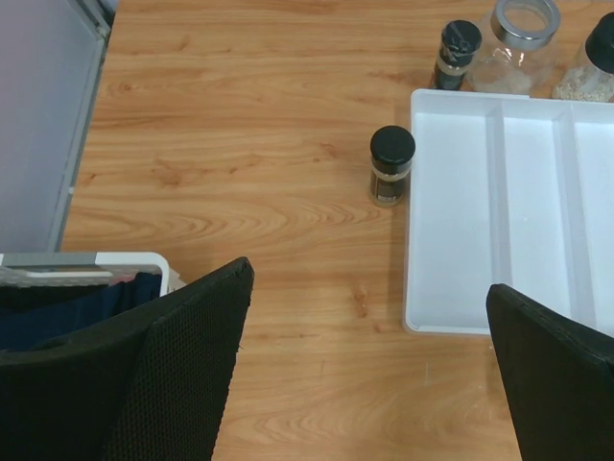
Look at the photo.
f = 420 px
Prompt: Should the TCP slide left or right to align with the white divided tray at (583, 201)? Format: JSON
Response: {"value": "right"}

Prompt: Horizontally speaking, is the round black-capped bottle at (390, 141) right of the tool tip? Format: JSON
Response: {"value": true}

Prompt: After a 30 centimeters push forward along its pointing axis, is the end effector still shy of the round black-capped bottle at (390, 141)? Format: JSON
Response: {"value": false}

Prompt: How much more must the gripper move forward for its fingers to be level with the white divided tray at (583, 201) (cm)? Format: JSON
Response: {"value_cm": 24.2}

